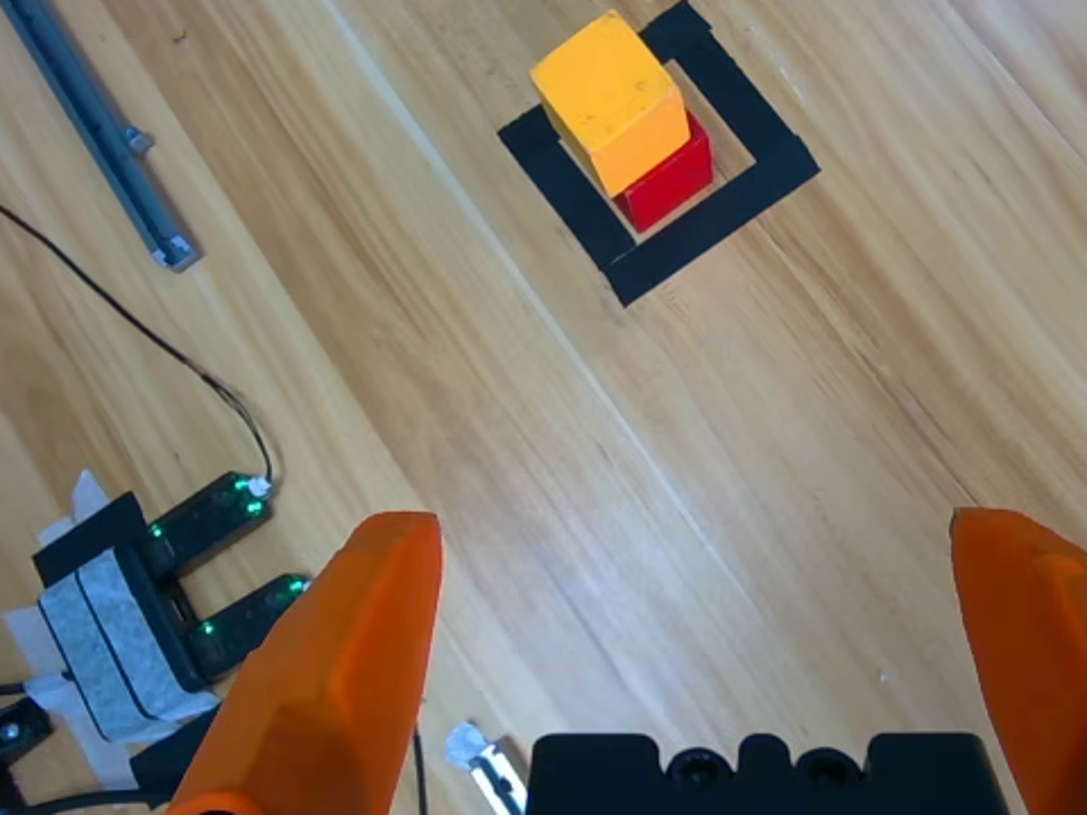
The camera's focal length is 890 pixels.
Can I get the width of the yellow cube near x=610, y=98, in cm? Round it. Don't use digits. Answer: Four centimetres.
Need the closer of the red cube near x=687, y=173 and the yellow cube near x=610, y=98 to the camera. Answer: The yellow cube.
